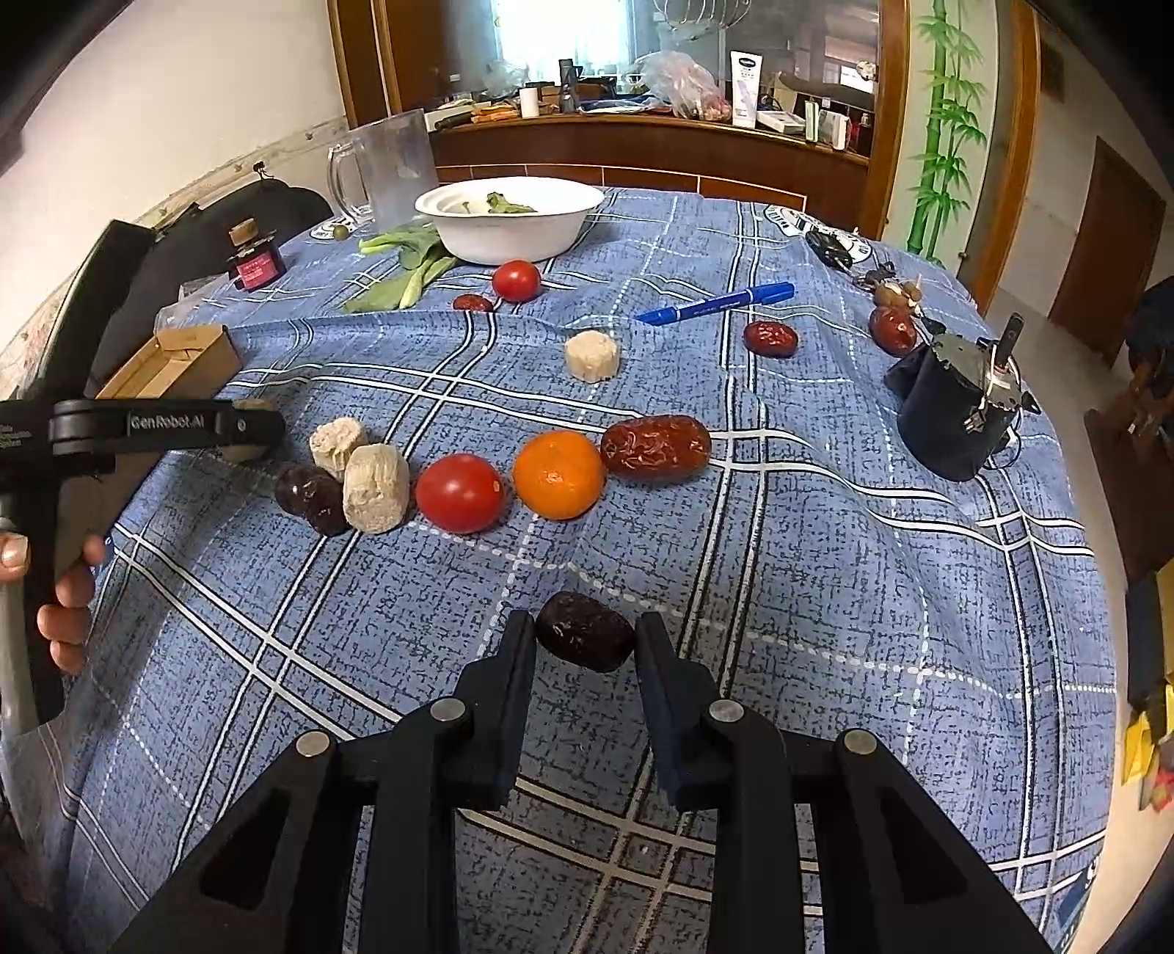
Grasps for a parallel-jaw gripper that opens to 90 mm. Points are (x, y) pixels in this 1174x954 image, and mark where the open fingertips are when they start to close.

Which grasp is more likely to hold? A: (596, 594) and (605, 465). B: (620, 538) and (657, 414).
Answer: B

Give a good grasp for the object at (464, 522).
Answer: [[564, 423], [715, 531]]

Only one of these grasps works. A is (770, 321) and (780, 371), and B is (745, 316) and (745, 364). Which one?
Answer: A

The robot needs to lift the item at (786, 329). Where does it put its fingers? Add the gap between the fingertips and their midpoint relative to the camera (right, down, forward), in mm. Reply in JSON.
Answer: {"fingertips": [[768, 318], [784, 374]], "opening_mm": 59, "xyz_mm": [111, -92, 227]}

